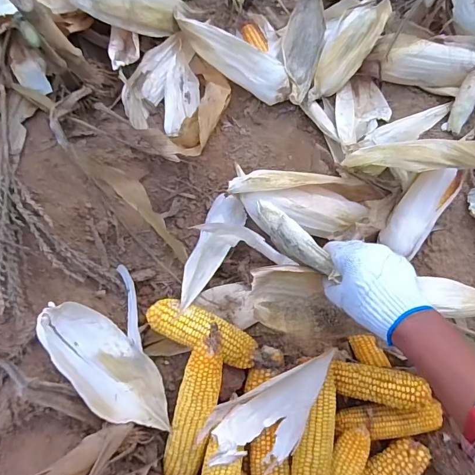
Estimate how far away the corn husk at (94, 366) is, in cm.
49.9
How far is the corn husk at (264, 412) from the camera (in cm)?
48.5
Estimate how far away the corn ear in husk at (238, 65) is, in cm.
66.1
